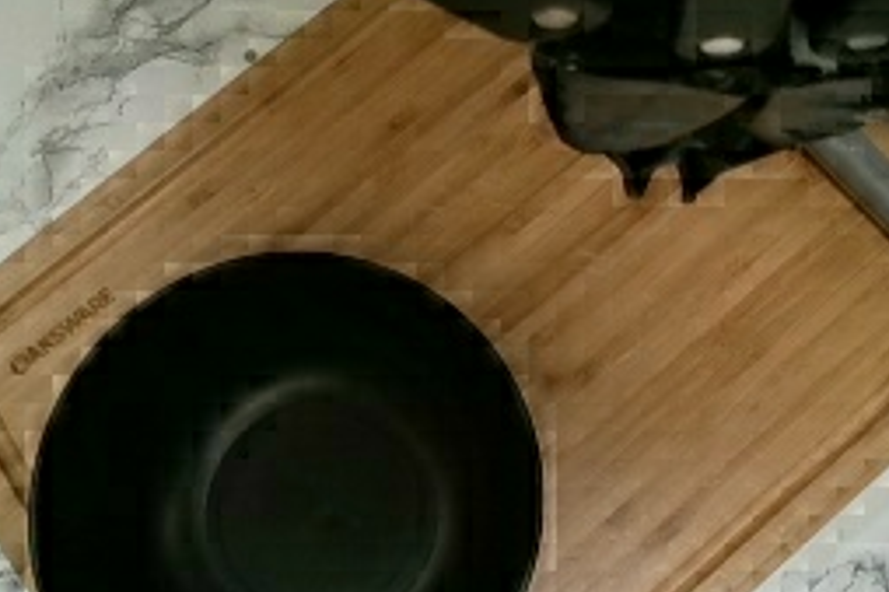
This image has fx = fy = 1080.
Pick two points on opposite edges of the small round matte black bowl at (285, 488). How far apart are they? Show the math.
Real size ≈ 16.7 cm
Edges: (33, 511), (540, 511)
Size in pixels = 540 - 33 = 507 px
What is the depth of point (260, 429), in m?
0.424
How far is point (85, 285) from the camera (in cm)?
44.5
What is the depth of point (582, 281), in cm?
43.5
